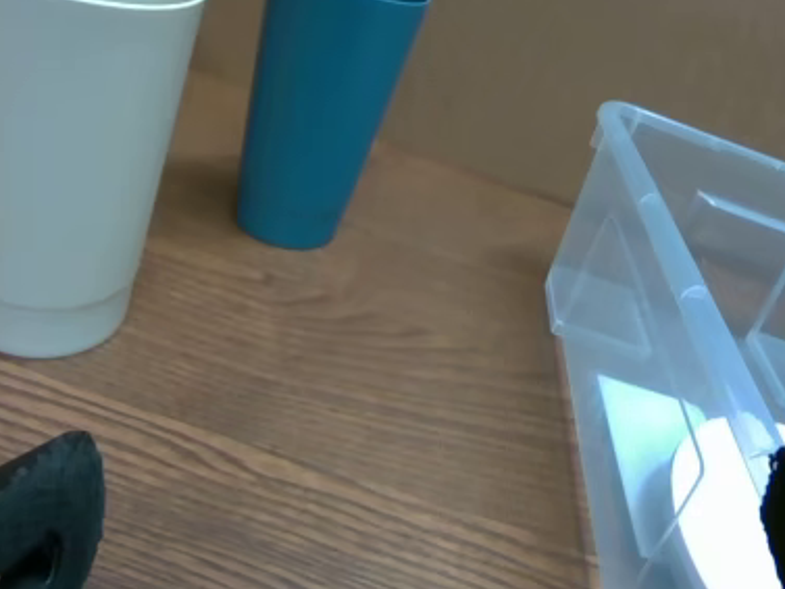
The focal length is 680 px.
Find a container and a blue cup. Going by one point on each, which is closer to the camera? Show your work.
Container: at (777, 309), depth ≈ 51.2 cm
Blue cup: at (342, 17), depth ≈ 34.0 cm
Compare the depths: 34.0 < 51.2
Answer: blue cup
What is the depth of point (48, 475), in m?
0.082
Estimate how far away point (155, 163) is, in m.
0.270
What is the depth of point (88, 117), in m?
0.228
